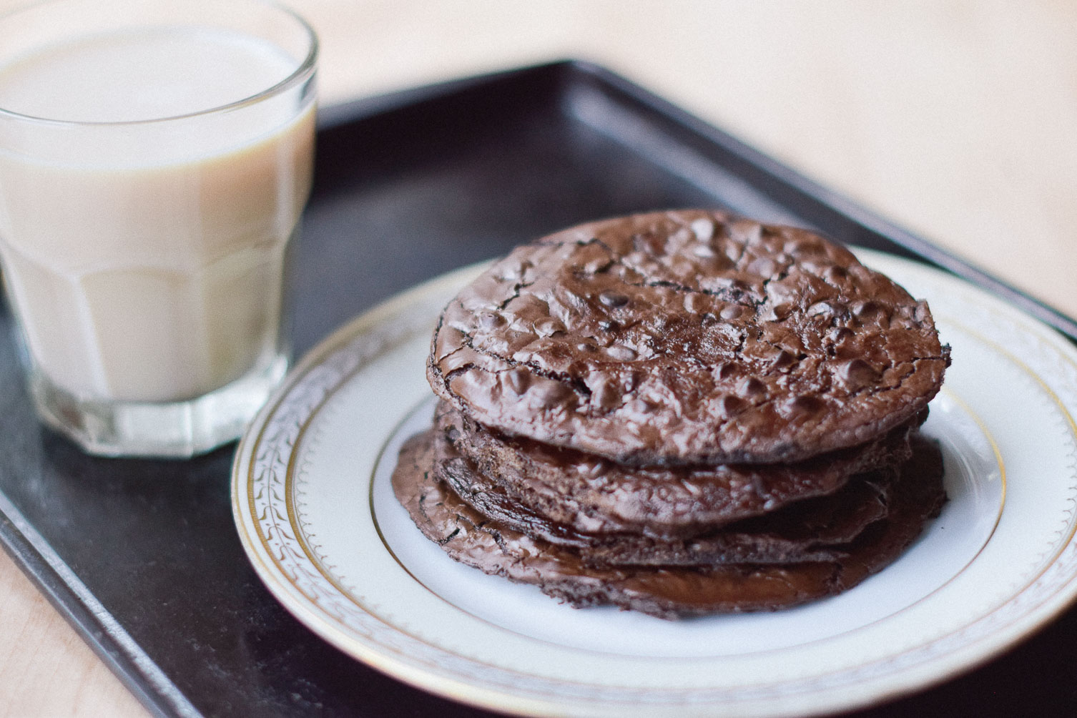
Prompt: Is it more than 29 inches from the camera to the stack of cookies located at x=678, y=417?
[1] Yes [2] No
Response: 2

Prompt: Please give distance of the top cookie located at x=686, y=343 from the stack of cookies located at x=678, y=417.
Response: 0.9 inches

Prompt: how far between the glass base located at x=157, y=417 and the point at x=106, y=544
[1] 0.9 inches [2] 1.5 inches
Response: 2

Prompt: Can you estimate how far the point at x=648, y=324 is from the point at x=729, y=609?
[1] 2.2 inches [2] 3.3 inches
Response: 1

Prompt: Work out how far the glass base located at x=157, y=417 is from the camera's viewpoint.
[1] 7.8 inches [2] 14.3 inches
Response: 2

